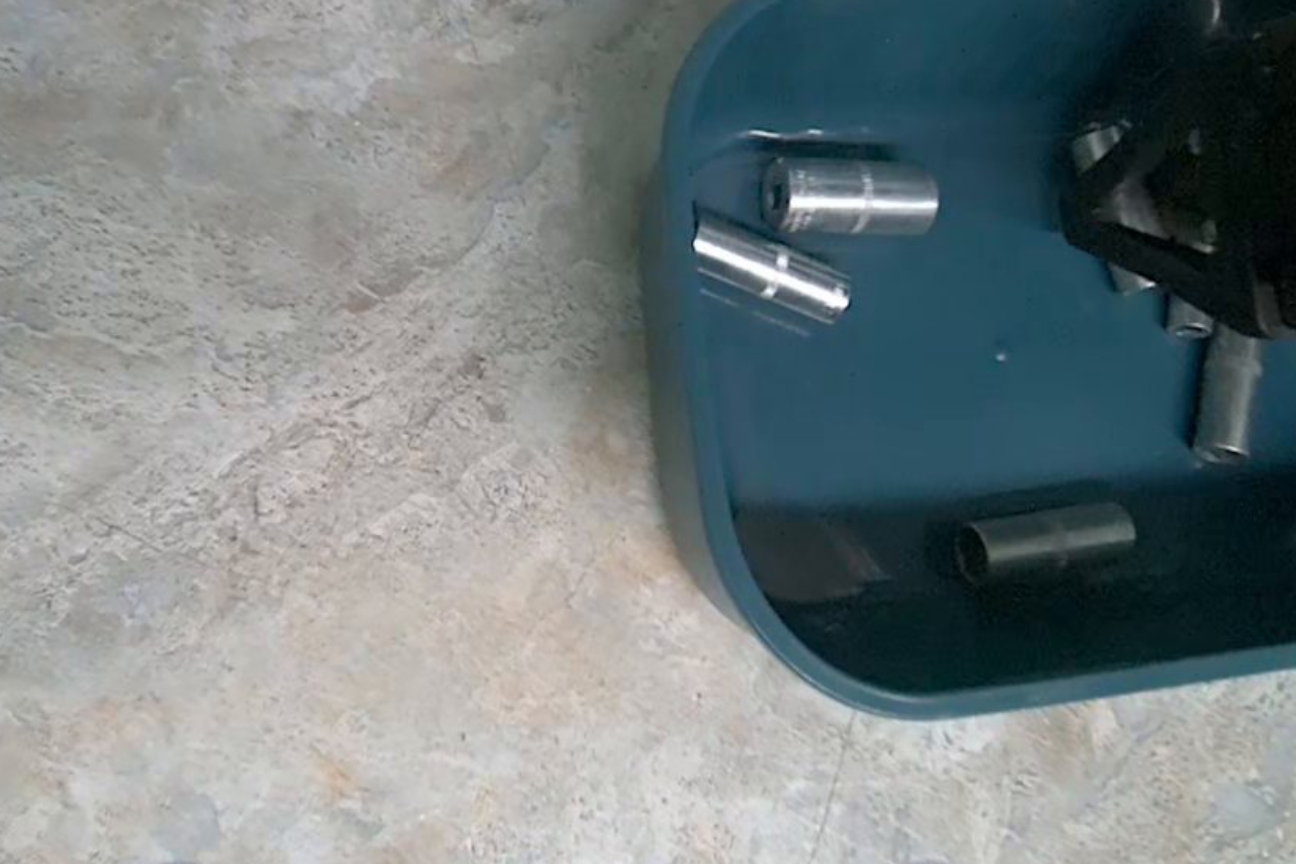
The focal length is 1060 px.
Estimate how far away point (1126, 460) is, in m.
0.318
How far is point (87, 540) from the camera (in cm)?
25.9
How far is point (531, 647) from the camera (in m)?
0.275
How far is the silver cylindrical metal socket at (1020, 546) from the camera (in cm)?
30.6
